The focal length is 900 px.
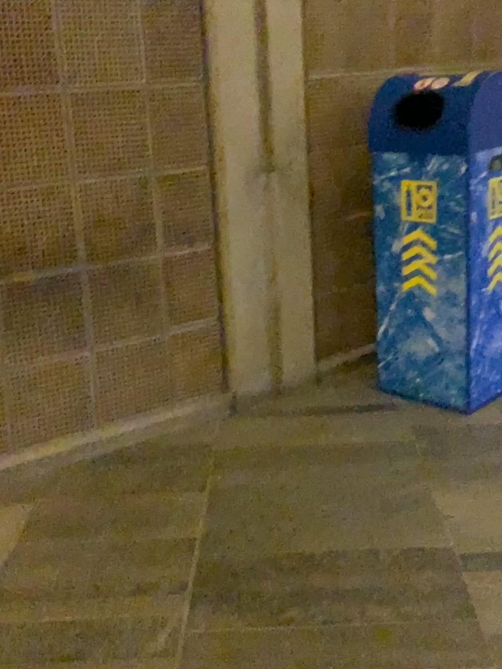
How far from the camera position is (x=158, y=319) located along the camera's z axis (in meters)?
2.78

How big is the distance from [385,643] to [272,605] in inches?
10.2

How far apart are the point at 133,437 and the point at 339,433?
0.63 m

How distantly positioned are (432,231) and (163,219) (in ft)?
2.73

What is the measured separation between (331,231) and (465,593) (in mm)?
1497

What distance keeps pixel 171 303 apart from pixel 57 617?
110cm

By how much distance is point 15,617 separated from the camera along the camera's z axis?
195 centimetres

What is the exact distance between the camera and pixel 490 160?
271 centimetres

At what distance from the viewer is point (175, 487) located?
2478 millimetres

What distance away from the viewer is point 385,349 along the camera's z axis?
3.02 m

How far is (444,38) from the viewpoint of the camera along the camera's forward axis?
3.35m

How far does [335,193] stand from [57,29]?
3.66ft

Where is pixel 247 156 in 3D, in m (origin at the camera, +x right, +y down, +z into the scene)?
(-0.01, -0.56, 2.80)

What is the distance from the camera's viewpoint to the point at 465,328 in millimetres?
2805

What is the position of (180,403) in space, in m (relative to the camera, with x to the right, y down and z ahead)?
(-0.22, 0.22, 2.89)

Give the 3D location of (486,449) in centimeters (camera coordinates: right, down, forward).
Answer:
(68, 33, 258)

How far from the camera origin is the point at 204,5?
2.62 m

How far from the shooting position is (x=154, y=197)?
2679 mm
